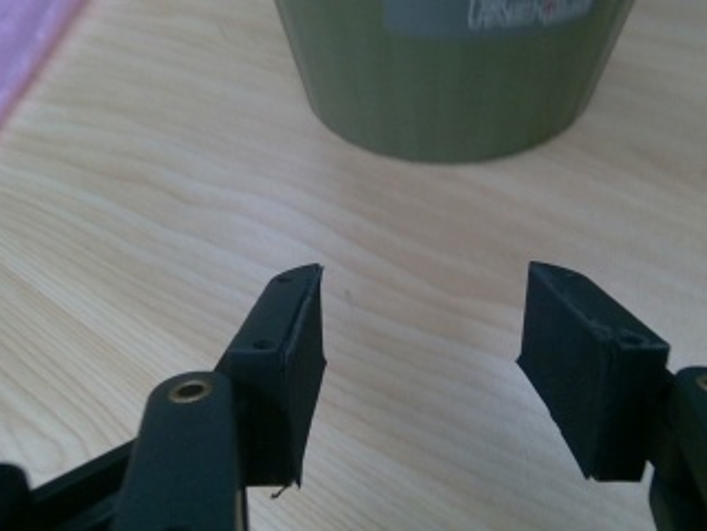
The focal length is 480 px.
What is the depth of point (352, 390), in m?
0.172
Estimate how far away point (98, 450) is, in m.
0.166
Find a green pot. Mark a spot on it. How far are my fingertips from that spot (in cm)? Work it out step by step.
Where the fingertips would meet: at (421, 293), depth ≈ 11.2 cm
Green pot: at (447, 80), depth ≈ 19.0 cm
Ahead = object depth − fingertip depth = 19.0 − 11.2 = 7.8 cm
Right of the fingertips ≈ 1.7 cm
Down from the fingertips ≈ -8.0 cm
Total distance = √(ahead² + right² + down²) = √(7.8² + 1.7² + (-8.0)²) = 11.3 cm
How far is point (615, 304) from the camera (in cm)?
8.2
